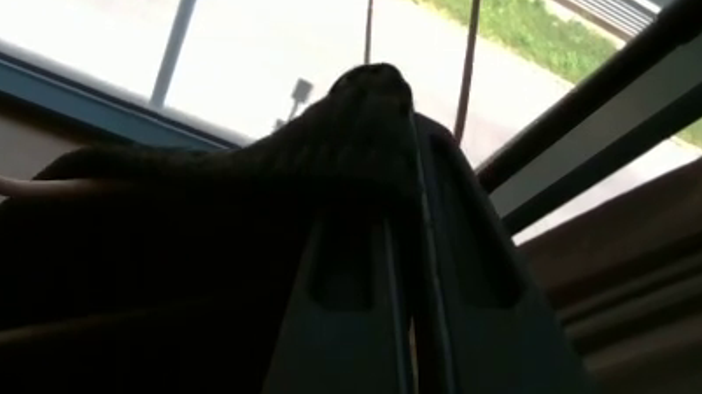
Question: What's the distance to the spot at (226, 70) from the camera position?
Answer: 140.0cm.

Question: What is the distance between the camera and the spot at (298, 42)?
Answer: 131.2cm, roughly.

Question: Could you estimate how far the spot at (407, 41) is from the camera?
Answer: Around 127.5cm.

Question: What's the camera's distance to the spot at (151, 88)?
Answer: Roughly 146.0cm from the viewpoint.

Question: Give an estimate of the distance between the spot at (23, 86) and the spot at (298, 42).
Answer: ~65.4cm

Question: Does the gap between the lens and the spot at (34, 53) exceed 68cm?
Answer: yes

